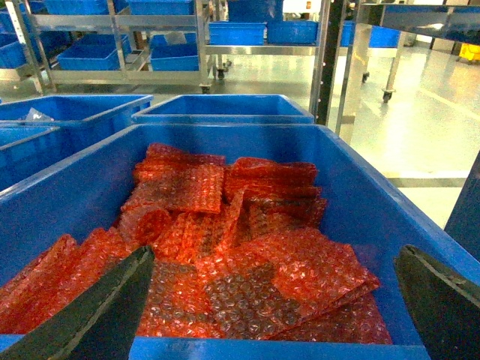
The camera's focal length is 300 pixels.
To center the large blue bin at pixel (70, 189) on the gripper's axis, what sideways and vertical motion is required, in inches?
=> 8.2 in to the left, then 4.0 in down
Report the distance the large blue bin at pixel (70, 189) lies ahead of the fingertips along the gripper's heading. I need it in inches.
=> 8.2 in
